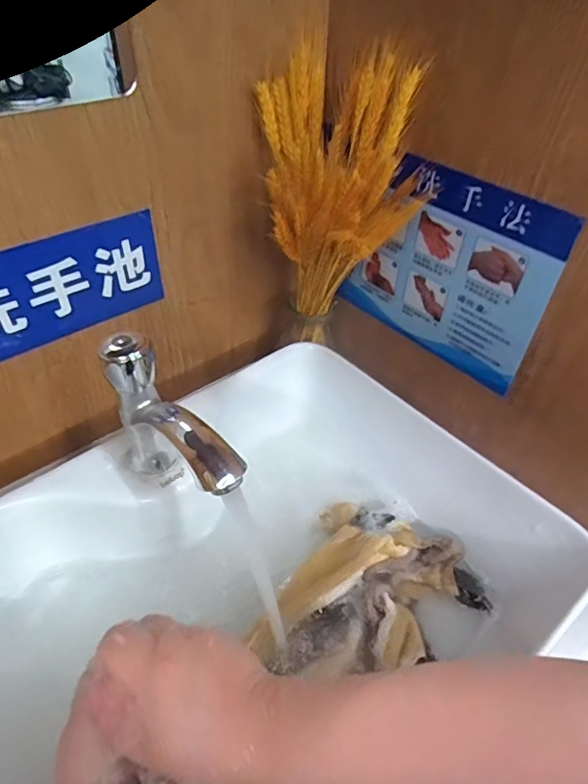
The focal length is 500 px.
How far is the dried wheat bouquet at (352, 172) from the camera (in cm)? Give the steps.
Edge pixels: (316, 40), (314, 341)
Real size ≈ 30.2 cm
Size in pixels = √((316 − 314)² + (341 − 40)²) = 301 px
Distance = focal length × real size ÷ size in pixels = 500 × 30.2 ÷ 301 = 50.2 cm
